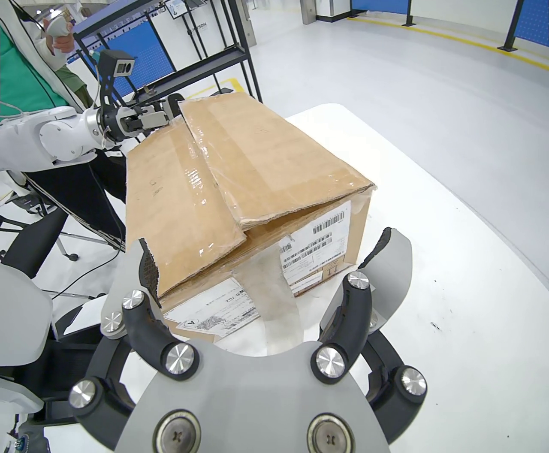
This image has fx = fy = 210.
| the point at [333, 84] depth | 2.00 m. |
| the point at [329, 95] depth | 1.90 m. |
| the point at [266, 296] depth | 0.22 m. |
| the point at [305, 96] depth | 2.01 m. |
